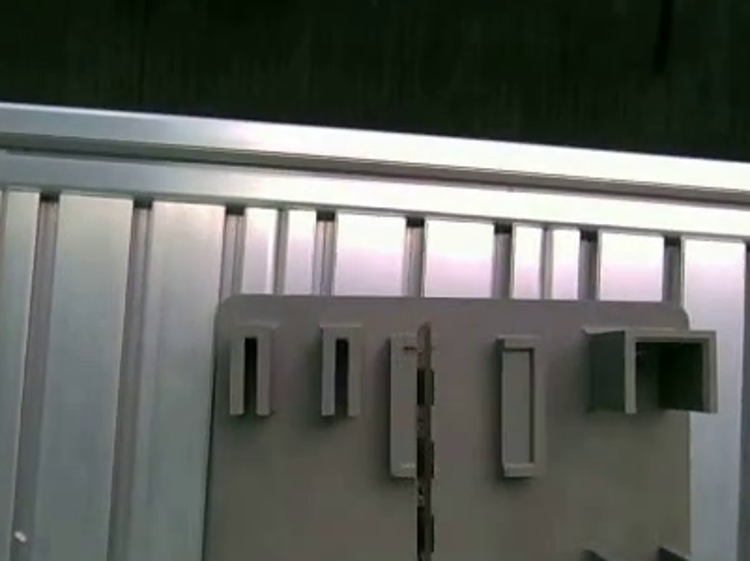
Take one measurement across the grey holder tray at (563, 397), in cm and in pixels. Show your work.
Physical size ≈ 20.8 cm
Edges: (208, 490), (687, 500)
Size in the image = √((687 − 208)² + (500 − 490)²) = 479 px
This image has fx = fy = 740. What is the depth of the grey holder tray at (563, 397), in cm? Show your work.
Distance from the camera = focal length × physical size / size in the image = 740 × 20.8 / 479 = 32.1 cm
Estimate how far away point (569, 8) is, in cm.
118.4
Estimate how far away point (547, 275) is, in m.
0.333
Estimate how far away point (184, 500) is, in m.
0.312
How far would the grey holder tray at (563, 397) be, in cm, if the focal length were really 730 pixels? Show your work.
Distance from the camera = focal length × physical size / size in the image = 730 × 20.8 / 479 = 31.7 cm
